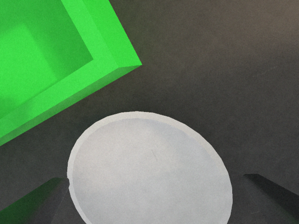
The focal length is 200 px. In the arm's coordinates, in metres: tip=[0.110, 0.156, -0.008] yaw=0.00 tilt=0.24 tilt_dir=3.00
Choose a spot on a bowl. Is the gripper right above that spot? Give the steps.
Bowl: at (147, 173)
Where the gripper would land: (165, 150)
Offset right in the image ≈ -0.010 m
Offset up in the image ≈ -0.015 m
Image right, in the arm's axes = (cos(yaw), sin(yaw)) = (cos(0.00), sin(0.00)) = (1.000, 0.000)
Image up, in the arm's axes = (-sin(yaw), cos(yaw)) = (0.000, 1.000)
Move = offset right × image right + offset up × image up = -0.010 × (1.000, 0.000) + (-0.015) × (0.000, 1.000) = (-0.010, -0.015) m
Target = tip + move = (0.110, 0.156) + (-0.010, -0.015) = (0.100, 0.141) m
Distance to move = √((-0.010)² + (-0.015)²) = 0.018 m
Lined up (within 0.02 m)? 0.018 < 0.02, so yes
